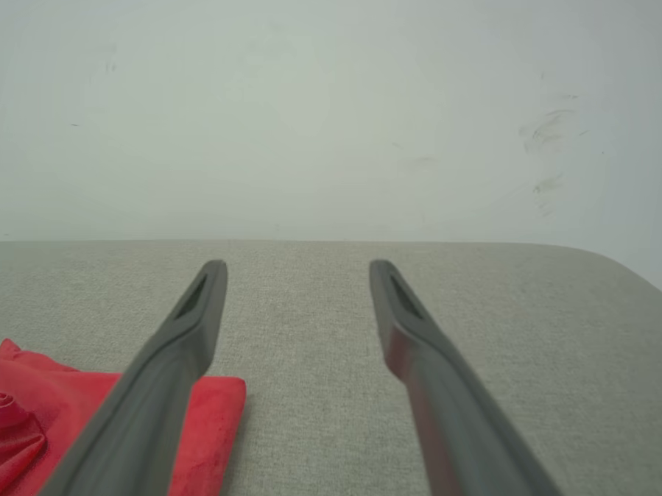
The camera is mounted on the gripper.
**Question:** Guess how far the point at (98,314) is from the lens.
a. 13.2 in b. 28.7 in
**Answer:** a

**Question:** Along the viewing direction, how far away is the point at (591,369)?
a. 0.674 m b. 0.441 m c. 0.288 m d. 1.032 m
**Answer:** c

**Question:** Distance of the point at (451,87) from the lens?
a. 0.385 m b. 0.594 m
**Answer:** b

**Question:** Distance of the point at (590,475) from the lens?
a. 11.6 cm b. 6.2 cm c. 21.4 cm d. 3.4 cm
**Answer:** c

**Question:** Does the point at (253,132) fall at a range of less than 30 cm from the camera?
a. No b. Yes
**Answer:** a

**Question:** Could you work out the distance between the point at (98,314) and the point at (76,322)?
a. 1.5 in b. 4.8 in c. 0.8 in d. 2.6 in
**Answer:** c

